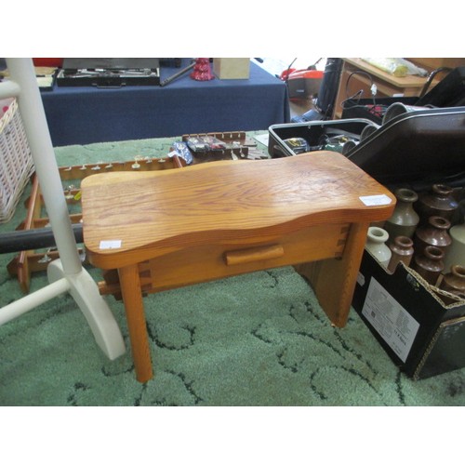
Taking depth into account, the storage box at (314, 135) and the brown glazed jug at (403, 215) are 0.47 m apart.
